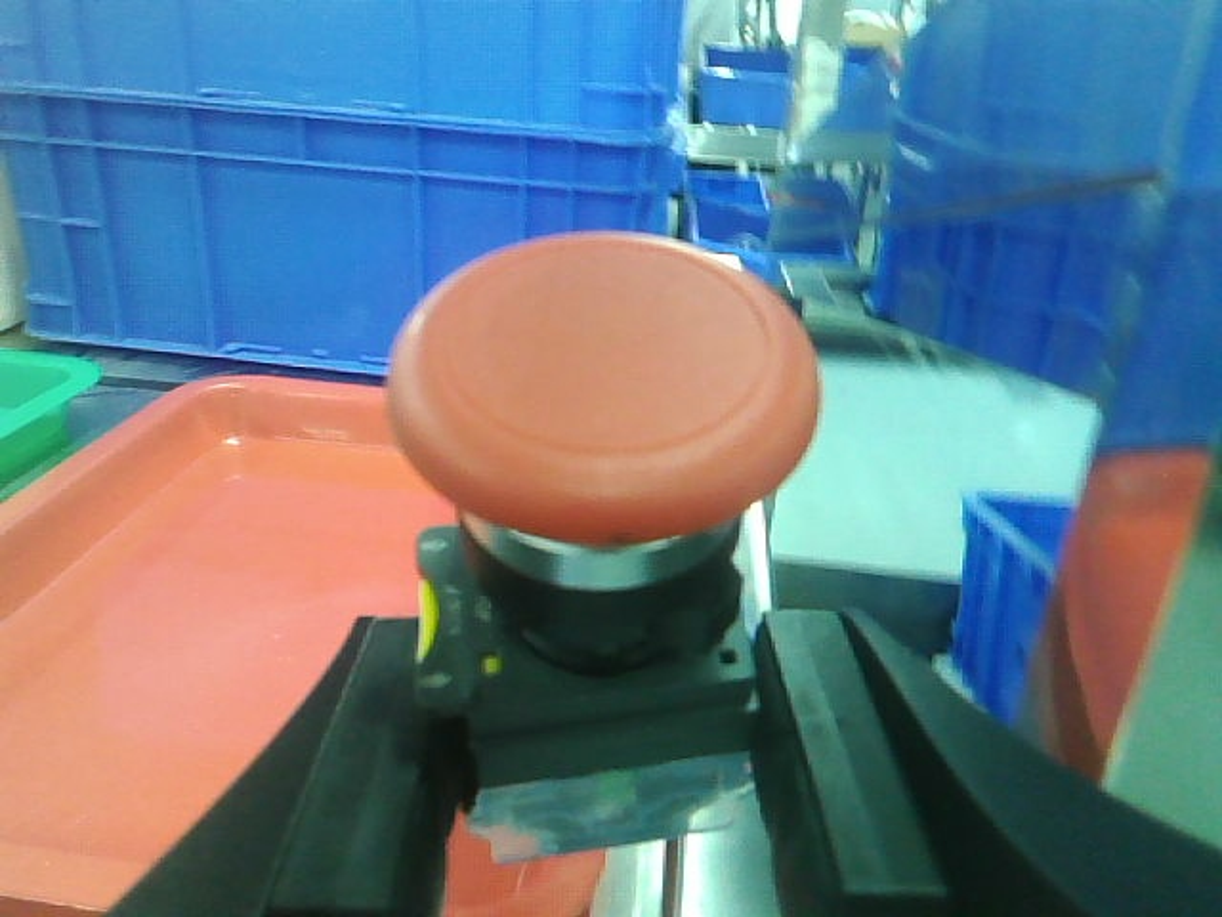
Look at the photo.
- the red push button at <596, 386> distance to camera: 3 inches
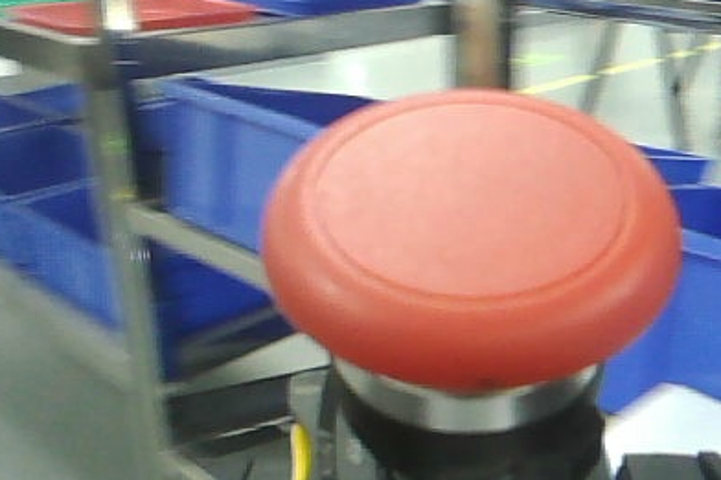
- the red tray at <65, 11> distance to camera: 52 inches
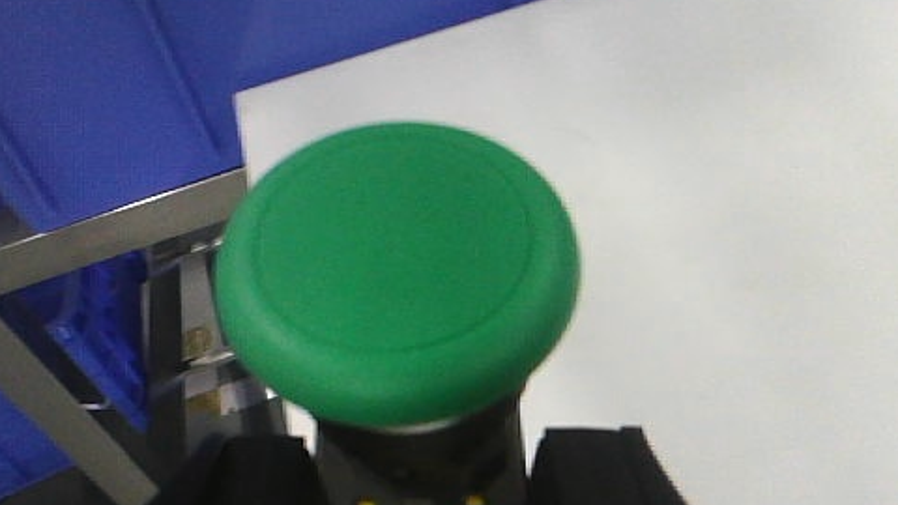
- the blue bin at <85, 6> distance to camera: 18 inches
